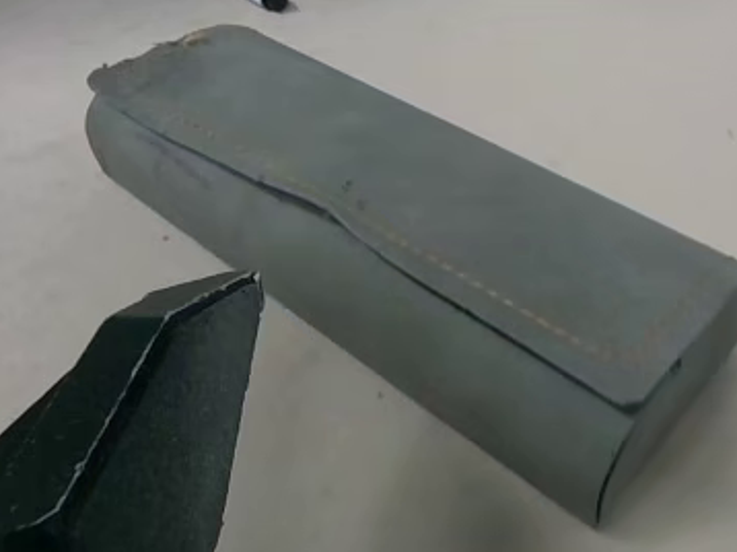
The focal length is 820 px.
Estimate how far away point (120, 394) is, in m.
0.069
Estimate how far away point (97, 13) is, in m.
0.288
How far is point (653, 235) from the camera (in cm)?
15.1
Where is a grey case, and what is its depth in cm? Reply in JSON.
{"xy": [540, 314], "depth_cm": 13.4}
